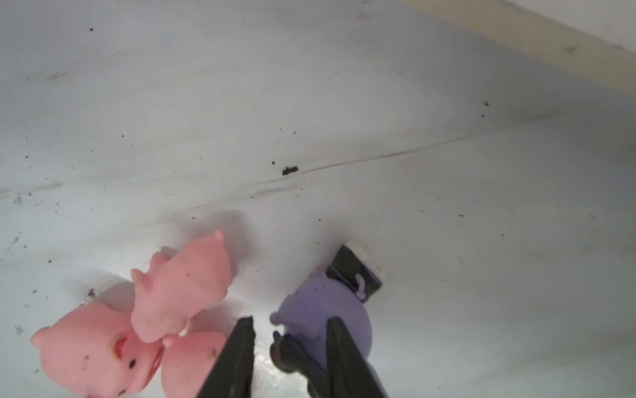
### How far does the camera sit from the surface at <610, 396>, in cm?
Approximately 16.4cm.

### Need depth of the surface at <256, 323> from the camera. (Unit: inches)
Approximately 5.8in.

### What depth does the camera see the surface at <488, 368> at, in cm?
About 15.9cm.

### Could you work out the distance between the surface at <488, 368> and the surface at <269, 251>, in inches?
The distance is about 4.6in.

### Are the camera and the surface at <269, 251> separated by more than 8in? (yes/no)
no

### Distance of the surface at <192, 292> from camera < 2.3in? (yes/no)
no

